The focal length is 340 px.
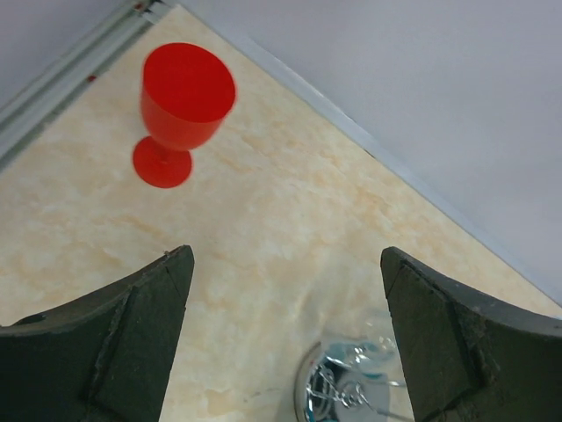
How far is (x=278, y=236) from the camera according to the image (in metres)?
0.489

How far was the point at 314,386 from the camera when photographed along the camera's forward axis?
43.6 cm

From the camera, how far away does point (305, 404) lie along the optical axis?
0.424m

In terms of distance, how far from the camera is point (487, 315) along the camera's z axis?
0.076 m

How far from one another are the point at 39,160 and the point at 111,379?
38.2cm

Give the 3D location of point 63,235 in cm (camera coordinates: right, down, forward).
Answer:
(-23.7, 2.5, 36.3)

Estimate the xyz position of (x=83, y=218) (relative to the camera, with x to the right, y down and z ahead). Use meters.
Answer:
(-0.224, 0.008, 0.377)

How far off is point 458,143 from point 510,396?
0.585 metres

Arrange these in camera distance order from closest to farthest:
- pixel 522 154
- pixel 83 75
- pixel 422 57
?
pixel 83 75 → pixel 422 57 → pixel 522 154

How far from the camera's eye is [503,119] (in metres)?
0.508

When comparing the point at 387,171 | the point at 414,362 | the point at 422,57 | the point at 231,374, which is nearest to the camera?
the point at 414,362

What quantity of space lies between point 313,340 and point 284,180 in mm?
233

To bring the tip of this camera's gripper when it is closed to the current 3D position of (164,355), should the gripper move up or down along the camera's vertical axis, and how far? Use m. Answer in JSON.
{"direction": "down", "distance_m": 0.030}

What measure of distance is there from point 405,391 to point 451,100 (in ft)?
1.469

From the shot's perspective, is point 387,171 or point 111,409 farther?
point 387,171

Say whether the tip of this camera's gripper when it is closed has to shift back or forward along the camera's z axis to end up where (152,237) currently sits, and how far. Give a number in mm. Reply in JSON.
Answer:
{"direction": "forward", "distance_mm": 257}

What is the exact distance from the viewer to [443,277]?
4.23 inches

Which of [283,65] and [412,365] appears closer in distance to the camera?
[412,365]

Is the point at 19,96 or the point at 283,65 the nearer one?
the point at 19,96

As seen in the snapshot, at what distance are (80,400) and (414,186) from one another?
2.190 ft

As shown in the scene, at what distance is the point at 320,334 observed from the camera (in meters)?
0.476

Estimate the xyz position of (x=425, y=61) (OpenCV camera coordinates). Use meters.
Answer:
(0.200, -0.214, 0.487)

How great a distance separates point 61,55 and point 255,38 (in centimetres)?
28.2

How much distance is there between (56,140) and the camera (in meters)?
0.387

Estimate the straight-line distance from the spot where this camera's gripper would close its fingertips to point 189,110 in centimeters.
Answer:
21.0

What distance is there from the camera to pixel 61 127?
0.393 m

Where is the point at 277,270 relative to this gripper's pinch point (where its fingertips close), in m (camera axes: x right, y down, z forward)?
(-0.013, 0.061, 0.323)
